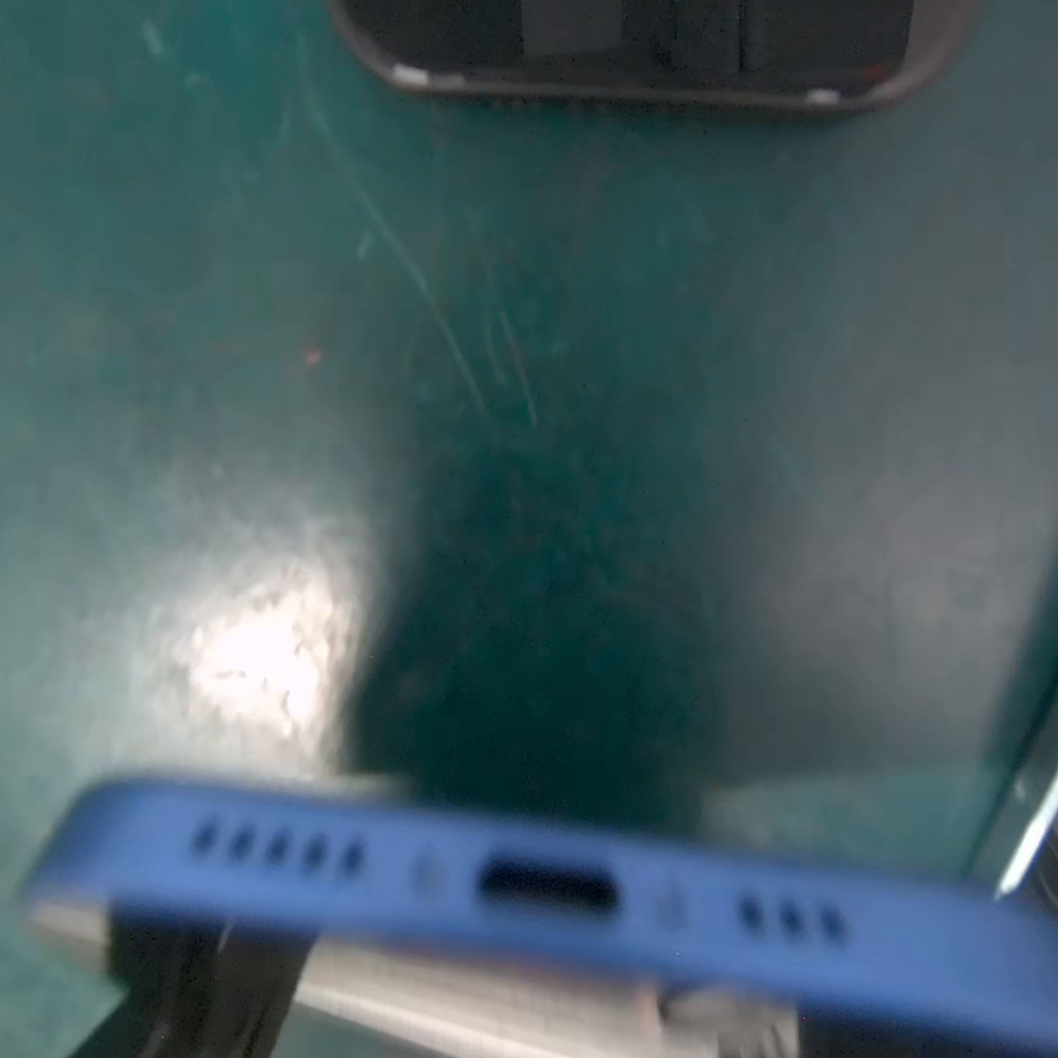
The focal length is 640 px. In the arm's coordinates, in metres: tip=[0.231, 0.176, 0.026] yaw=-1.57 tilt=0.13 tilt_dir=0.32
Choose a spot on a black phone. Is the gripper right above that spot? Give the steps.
Black phone: at (795, 51)
Going straight down, the gripper lands at: (501, 812)
Error right in the picture ~ 0.034 m
Error up in the picture ~ 0.107 m
Picture right, in the arm's axes = (cos(yaw), sin(yaw)) = (cos(-1.57), sin(-1.57)) = (0.001, -1.000)
Picture up, in the arm's axes = (-sin(yaw), cos(yaw)) = (1.000, 0.001)
Move = error right * picture right + error up * picture up = 0.034 * (0.001, -1.000) + 0.107 * (1.000, 0.001) = (0.107, -0.034) m
New position = tip + move = (0.231, 0.176) + (0.107, -0.034) = (0.338, 0.142) m
Length of the move = sqrt(0.107**2 + (-0.034)**2) = 0.112 m
Lined up (within 0.02 m)? 0.112 >= 0.02, so no
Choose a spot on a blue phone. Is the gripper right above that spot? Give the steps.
Blue phone: at (883, 952)
Going straight down, the gripper lands at: (501, 812)
Error right in the picture ~ 0.040 m
Error up in the picture ~ 0.023 m, after correcting for the viewing angle (in raw pixels, the point is below the landing spot)
Picture right, in the arm's axes = (cos(yaw), sin(yaw)) = (cos(-1.57), sin(-1.57)) = (0.001, -1.000)
Picture up, in the arm's axes = (-sin(yaw), cos(yaw)) = (1.000, 0.001)
Move = error right * picture right + error up * picture up = 0.040 * (0.001, -1.000) + 0.023 * (1.000, 0.001) = (0.023, -0.040) m
New position = tip + move = (0.231, 0.176) + (0.023, -0.040) = (0.254, 0.136) m
Length of the move = sqrt(0.023**2 + (-0.040)**2) = 0.046 m
Lined up (within 0.02 m)? 0.046 >= 0.02, so no
